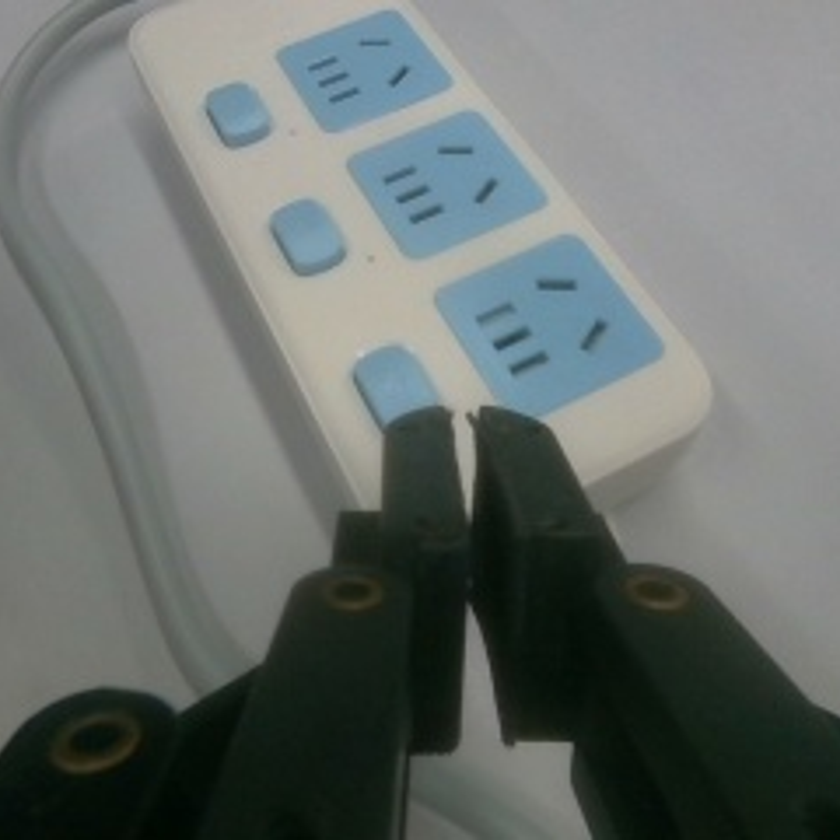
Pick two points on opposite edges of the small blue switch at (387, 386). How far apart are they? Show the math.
Physical size ≈ 1.2 cm
Edges: (366, 397), (422, 369)
Apparent size = sqrt((422 - 366)^2 + (397 - 369)^2) = 63 px
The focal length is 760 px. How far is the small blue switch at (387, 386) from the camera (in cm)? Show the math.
Depth = focal length * physical size / apparent size = 760 * 1.2 / 63 = 14.5 cm
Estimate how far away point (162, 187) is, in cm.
20.9
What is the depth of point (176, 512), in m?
0.166
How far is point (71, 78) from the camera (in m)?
0.230
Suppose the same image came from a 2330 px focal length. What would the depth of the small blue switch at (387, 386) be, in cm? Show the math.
Depth = focal length * physical size / apparent size = 2330 * 1.2 / 63 = 44.4 cm
